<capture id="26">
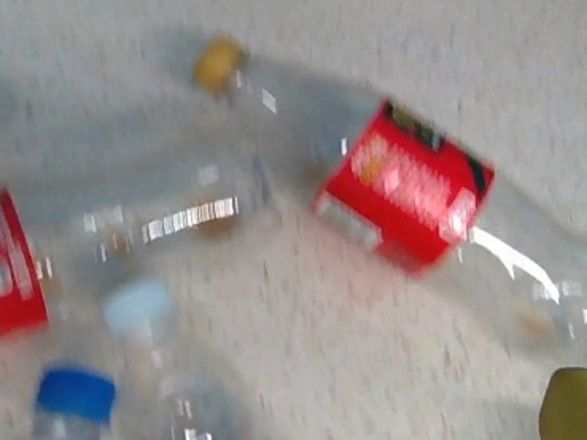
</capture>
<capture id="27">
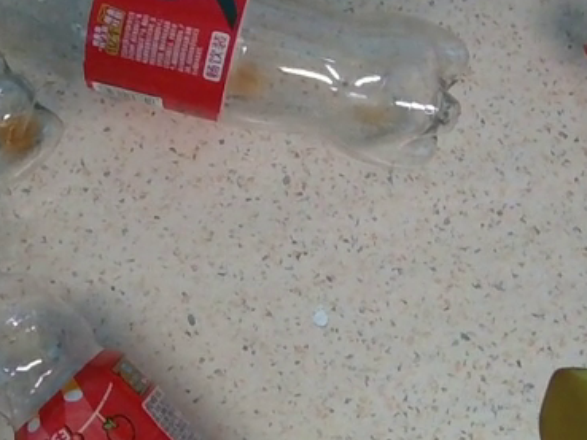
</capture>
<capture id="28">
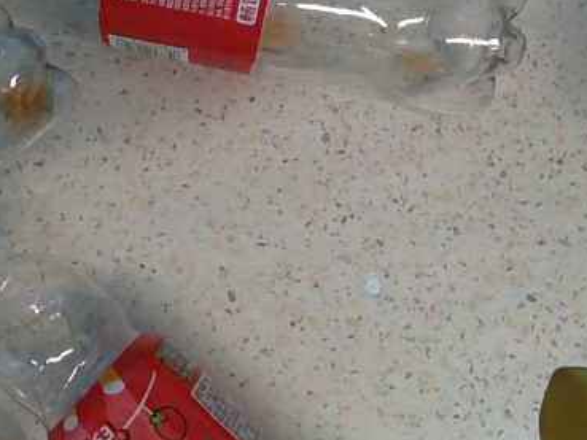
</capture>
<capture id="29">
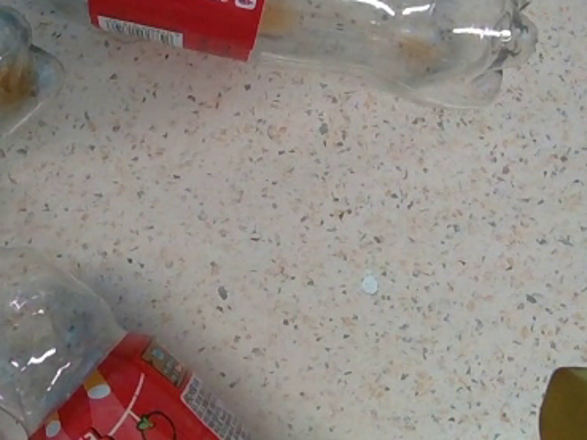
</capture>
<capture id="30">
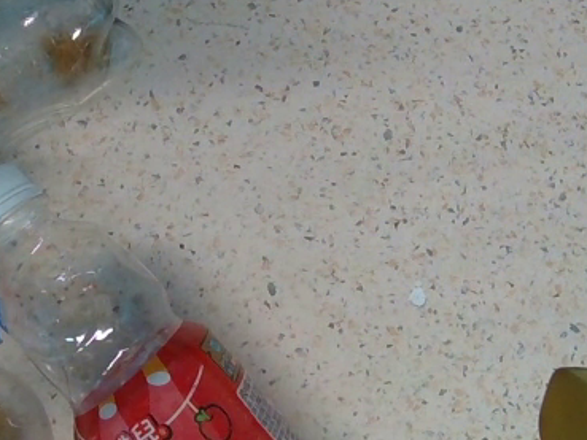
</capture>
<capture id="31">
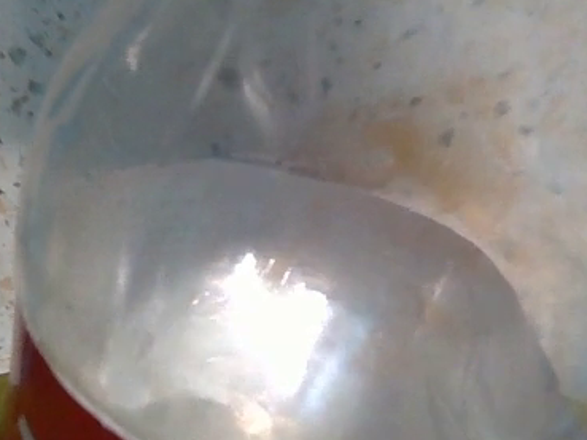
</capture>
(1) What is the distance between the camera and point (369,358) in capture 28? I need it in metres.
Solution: The camera is 0.282m from point (369,358) in capture 28.
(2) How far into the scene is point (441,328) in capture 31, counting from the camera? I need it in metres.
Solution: Depth: 0.126m.
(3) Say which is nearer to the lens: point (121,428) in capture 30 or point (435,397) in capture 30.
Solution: Point (121,428) in capture 30 is nearer.
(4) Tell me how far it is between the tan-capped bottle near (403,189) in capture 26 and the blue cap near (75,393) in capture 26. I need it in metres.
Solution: roughly 0.166m
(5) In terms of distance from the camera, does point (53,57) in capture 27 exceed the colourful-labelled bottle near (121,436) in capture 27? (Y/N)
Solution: Y
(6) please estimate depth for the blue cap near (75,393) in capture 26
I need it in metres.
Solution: Roughly 0.230m.
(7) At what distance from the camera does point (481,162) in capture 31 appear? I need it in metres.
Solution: Approximately 0.117m.
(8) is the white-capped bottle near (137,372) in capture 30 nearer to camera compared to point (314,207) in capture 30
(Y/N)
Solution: Y
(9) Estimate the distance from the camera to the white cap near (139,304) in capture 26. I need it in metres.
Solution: Roughly 0.254m.
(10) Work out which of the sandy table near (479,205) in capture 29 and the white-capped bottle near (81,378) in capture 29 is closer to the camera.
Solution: I'd say the white-capped bottle.
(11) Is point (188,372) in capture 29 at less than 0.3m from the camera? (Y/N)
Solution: Y
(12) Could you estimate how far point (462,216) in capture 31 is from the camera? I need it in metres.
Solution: That's 0.119m.
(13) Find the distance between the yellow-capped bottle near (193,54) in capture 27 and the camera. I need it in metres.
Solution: Looks like 0.257m.
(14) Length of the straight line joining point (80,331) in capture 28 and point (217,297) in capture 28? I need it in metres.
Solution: I'd say 0.072m.
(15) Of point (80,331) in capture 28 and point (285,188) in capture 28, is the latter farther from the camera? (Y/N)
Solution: Y
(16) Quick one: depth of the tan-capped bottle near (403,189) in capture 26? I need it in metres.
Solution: It's about 0.292m away.
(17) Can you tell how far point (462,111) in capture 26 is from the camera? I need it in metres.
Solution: 0.413m.
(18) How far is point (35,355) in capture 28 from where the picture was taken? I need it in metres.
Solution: It's 0.212m away.
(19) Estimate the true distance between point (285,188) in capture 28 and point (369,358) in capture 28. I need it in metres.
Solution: 0.084m
